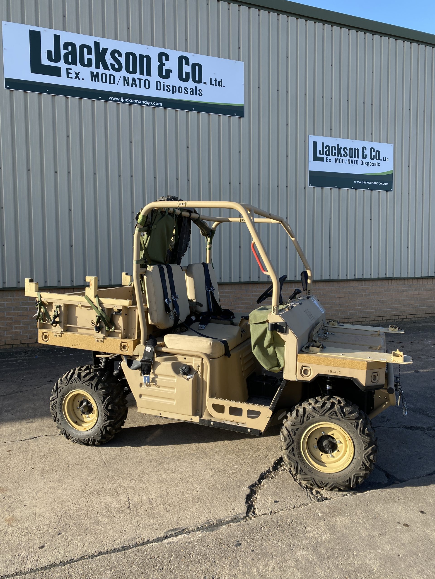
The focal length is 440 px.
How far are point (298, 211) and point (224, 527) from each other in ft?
25.4

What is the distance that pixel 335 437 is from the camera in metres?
3.46

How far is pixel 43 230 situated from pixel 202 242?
3006 millimetres

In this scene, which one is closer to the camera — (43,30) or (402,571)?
(402,571)

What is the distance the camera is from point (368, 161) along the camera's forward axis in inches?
407

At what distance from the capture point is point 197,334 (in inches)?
164

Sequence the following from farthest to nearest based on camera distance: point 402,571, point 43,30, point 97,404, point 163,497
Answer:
1. point 43,30
2. point 97,404
3. point 163,497
4. point 402,571

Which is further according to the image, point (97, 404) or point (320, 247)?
point (320, 247)

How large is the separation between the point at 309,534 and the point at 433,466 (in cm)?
163

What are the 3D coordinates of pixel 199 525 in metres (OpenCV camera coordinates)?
(-0.12, 1.63, 3.03)

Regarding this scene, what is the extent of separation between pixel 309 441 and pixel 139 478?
1.44m

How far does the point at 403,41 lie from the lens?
34.4ft

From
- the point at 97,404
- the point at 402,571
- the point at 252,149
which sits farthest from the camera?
the point at 252,149

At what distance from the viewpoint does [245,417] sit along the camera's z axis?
12.0 feet

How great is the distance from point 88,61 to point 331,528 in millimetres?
8203

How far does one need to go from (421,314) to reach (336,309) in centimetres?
270

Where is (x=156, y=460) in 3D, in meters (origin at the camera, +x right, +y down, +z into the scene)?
(-0.55, 1.54, 3.95)

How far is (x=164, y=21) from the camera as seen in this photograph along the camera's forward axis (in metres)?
8.42

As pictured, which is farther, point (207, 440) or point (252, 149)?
point (252, 149)

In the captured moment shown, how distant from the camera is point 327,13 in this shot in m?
9.66

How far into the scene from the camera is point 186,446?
167 inches

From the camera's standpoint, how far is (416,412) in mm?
5188

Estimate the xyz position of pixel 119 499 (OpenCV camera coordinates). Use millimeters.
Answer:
(-753, 1608, 3344)
